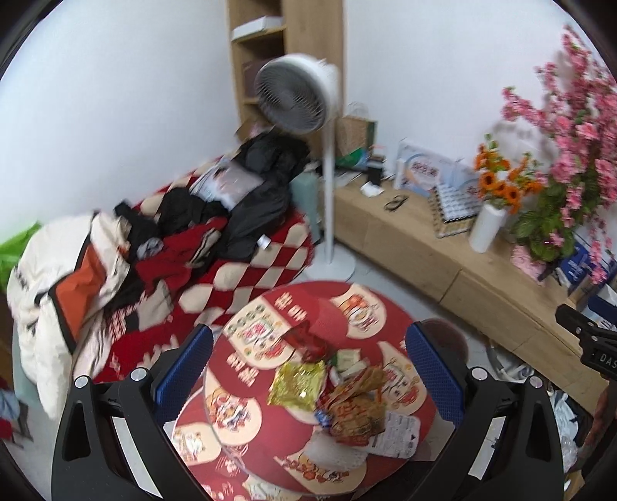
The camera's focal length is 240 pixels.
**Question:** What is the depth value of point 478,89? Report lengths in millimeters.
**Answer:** around 587 mm

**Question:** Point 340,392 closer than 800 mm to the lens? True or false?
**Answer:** true

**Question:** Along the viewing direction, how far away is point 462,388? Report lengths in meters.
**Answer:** around 0.062 m

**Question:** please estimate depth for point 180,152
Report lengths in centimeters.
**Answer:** around 105.6 cm

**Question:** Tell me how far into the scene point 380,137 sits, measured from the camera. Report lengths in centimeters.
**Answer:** around 109.4 cm

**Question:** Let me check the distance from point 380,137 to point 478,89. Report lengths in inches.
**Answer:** around 23.5 in

